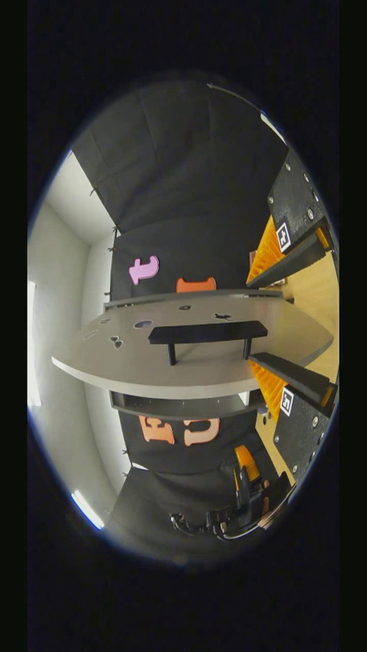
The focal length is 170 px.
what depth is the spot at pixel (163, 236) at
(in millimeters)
1072 mm.
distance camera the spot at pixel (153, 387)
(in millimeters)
Depth: 140 mm.
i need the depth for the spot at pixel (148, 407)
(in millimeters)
Depth: 569 mm.
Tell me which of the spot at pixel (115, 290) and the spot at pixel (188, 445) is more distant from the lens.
the spot at pixel (115, 290)
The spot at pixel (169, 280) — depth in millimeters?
Around 1056 mm.
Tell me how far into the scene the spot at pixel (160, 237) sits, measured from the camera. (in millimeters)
That's 1077 mm.
